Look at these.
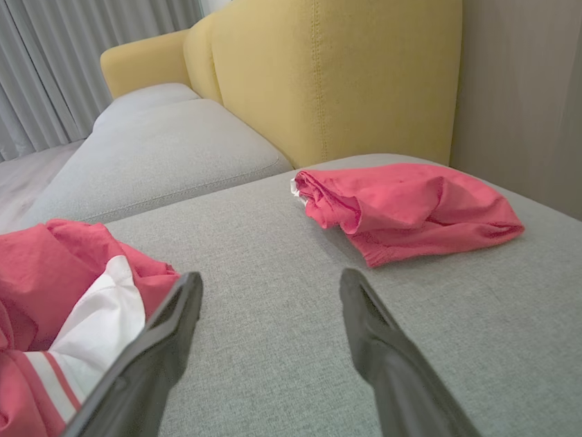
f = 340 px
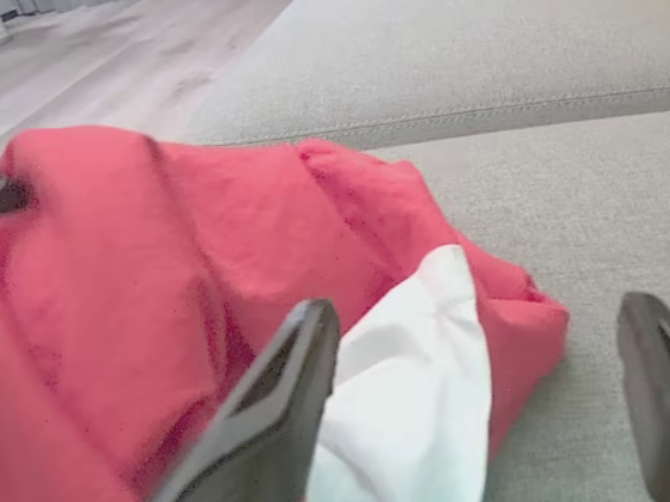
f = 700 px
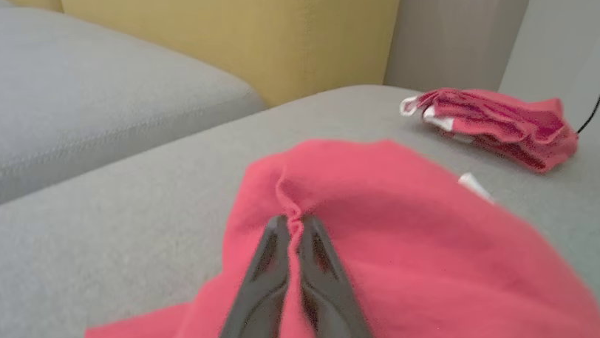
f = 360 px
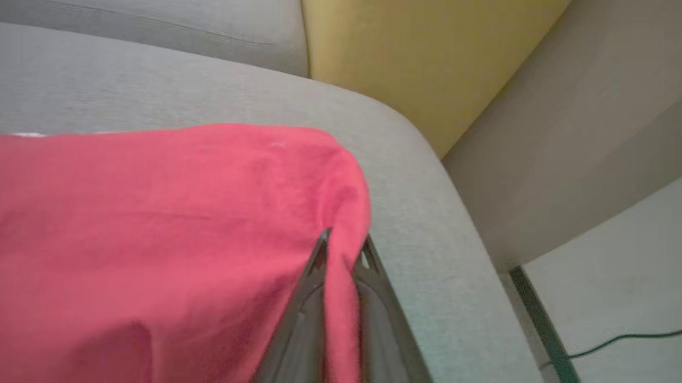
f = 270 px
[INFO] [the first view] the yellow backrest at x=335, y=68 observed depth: 59.9 cm
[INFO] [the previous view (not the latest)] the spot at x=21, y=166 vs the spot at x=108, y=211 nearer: the spot at x=108, y=211
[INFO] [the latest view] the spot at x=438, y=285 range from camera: 19.0 cm
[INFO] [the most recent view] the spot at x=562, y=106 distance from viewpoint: 40.0 cm
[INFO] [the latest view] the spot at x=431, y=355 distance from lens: 15.4 cm
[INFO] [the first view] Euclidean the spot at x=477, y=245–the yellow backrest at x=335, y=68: 42.3 cm
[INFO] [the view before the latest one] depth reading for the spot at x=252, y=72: 69.9 cm
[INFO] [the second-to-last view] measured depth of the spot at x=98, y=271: 19.1 cm
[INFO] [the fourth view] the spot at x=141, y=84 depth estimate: 22.2 cm
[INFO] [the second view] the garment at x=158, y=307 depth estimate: 17.4 cm
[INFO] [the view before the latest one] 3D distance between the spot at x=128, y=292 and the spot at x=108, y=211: 8.4 cm
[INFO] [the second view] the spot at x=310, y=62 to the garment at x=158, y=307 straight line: 58.2 cm
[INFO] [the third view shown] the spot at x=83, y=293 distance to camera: 17.5 cm
